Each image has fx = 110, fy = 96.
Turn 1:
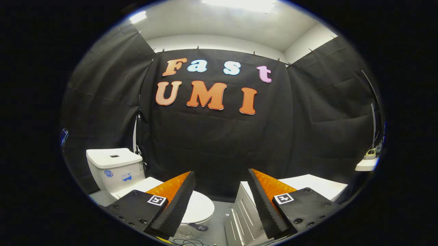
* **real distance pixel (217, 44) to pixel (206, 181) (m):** 2.218
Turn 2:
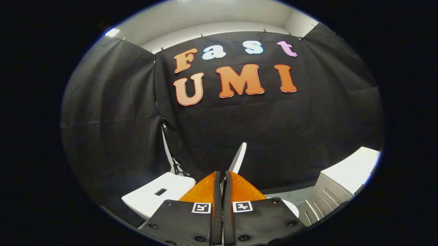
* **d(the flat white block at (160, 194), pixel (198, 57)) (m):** 1.342
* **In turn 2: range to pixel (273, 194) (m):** 1.081
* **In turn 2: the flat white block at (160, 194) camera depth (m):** 0.340
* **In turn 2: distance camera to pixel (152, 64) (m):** 1.038
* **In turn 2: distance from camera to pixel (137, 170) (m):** 0.667
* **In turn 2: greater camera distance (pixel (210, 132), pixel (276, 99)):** pixel (210, 132)
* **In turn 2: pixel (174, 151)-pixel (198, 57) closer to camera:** pixel (198, 57)
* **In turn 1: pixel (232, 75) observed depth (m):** 1.159
